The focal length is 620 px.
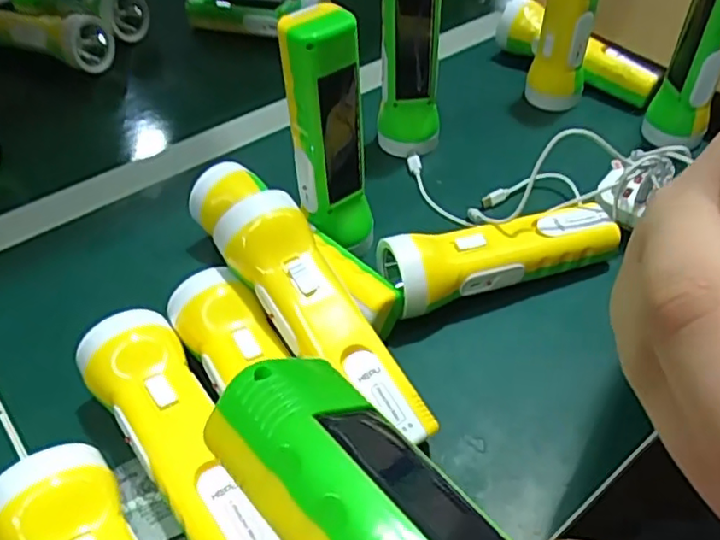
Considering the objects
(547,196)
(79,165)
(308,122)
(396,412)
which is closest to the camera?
(396,412)

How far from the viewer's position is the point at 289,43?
344mm

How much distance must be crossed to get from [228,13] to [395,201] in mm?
334

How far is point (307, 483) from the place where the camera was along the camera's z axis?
0.488ft

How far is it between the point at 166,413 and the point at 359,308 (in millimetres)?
117

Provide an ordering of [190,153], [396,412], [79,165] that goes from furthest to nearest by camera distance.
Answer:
[79,165], [190,153], [396,412]

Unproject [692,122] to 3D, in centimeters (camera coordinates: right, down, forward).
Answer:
(28.5, -12.6, 51.5)

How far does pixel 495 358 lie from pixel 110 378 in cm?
22.3

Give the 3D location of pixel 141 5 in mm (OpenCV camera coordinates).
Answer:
(-233, -285, 706)

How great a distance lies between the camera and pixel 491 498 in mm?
325

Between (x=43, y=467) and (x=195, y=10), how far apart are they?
21.81 inches

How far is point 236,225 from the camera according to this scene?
0.37 m

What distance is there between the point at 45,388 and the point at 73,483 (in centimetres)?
11.6

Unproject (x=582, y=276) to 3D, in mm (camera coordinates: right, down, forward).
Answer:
(158, 5, 430)

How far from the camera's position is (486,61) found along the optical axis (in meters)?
0.65

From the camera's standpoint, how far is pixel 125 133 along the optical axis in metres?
0.71

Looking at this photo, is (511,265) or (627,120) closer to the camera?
(511,265)

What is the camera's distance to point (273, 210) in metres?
0.37

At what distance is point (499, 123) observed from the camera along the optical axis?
55.5 cm

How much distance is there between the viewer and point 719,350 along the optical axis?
0.10 m

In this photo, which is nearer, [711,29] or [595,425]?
[595,425]

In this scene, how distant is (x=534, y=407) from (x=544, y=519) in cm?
6.8
